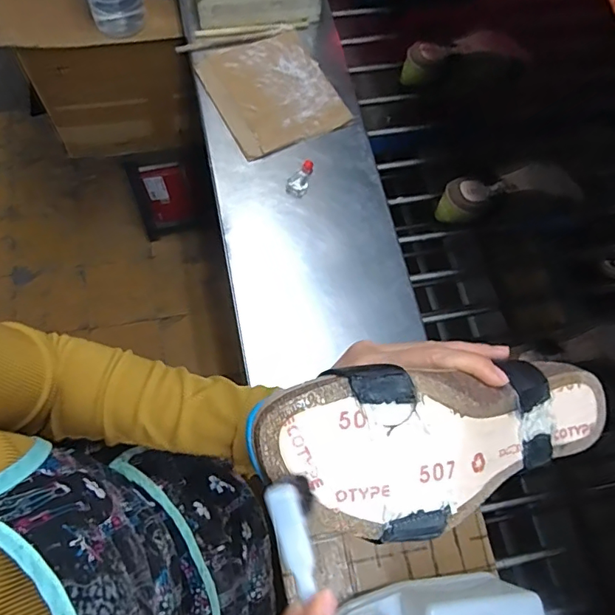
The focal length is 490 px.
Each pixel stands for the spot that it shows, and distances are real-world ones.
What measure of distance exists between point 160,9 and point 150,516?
954mm

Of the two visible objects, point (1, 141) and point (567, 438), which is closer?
point (567, 438)

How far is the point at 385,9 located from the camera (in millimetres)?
944

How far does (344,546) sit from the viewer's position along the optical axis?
0.535m

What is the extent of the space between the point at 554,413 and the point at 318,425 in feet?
0.522

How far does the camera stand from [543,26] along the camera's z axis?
3.027ft

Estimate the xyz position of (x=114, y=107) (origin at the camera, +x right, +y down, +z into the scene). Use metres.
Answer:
(-0.406, -0.412, 1.024)

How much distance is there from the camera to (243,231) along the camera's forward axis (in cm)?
67.5

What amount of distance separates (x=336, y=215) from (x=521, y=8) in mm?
592

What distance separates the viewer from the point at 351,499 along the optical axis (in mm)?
229

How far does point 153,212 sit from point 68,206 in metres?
0.274

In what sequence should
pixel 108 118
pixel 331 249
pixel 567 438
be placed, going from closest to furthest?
pixel 567 438
pixel 331 249
pixel 108 118

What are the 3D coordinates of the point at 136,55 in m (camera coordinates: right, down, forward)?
(-0.319, -0.460, 0.915)

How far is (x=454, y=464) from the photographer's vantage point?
0.808 feet

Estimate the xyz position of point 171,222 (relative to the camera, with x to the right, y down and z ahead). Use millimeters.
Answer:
(-423, -255, 1500)

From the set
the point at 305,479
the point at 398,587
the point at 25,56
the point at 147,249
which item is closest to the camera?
the point at 305,479

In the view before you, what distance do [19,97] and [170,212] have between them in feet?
2.388

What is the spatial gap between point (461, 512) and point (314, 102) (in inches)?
26.24

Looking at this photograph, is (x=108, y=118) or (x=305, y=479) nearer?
(x=305, y=479)

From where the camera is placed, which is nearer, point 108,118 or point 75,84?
point 75,84

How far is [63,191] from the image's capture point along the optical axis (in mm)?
1572

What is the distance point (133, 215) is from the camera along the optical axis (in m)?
1.511

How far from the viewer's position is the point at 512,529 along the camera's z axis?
87.3cm
